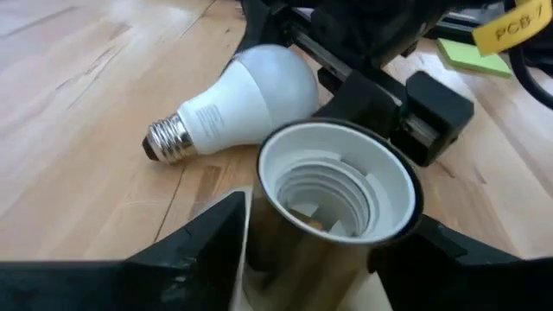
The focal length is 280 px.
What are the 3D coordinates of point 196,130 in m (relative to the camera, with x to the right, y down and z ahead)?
(-0.046, -0.015, 0.156)

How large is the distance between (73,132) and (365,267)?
17.9 centimetres

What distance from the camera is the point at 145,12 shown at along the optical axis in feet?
1.010

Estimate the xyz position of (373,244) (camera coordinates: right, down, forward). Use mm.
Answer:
(22, 20, 63)

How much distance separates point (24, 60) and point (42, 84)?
0.040 metres

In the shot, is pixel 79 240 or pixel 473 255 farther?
pixel 79 240

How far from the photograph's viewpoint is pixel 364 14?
0.144 meters

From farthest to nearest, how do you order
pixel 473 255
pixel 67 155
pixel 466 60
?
pixel 466 60
pixel 67 155
pixel 473 255

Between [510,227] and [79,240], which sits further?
[510,227]

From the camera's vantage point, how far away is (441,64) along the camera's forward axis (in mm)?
331

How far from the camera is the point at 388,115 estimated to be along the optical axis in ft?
0.458

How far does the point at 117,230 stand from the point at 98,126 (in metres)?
0.079

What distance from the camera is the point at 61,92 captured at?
190 mm

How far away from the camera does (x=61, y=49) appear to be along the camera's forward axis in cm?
22.9

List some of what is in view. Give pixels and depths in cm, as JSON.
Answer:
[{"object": "lightbulb", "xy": [246, 95], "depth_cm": 15.6}, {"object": "socket", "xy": [333, 194], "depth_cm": 9.4}]

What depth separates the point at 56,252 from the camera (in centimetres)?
11.8

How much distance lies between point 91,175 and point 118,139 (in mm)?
29

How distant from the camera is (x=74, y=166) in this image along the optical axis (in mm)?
150
